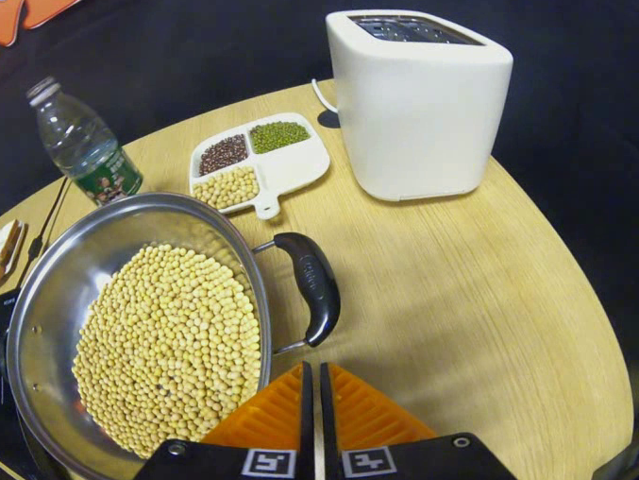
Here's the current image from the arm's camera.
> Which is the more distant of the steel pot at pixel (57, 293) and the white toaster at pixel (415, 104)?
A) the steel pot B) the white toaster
A
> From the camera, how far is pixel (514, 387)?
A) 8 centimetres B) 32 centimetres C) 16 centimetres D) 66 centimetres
C
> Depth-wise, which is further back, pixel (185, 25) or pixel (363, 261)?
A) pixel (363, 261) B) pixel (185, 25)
B
